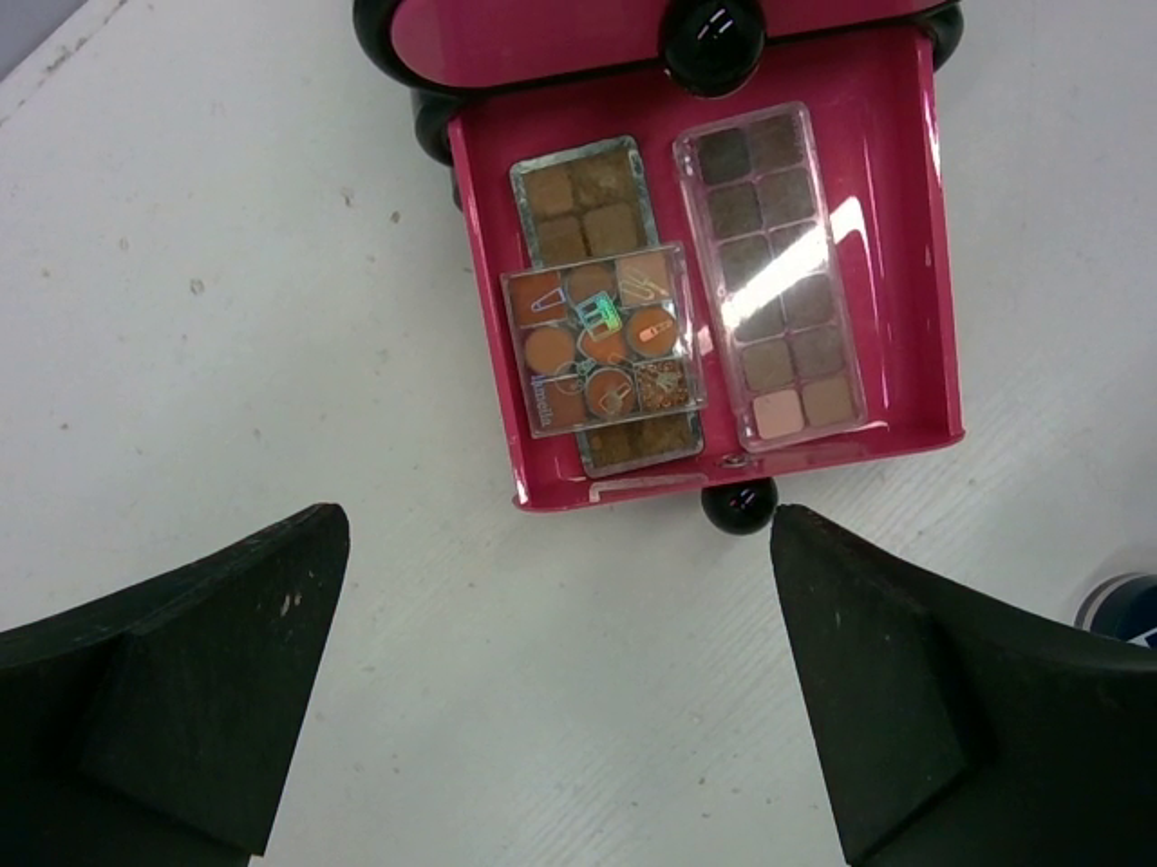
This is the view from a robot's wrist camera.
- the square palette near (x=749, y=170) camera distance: 27.3 centimeters
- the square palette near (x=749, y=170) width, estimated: 5.3 centimeters
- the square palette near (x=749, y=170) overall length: 12.9 centimeters
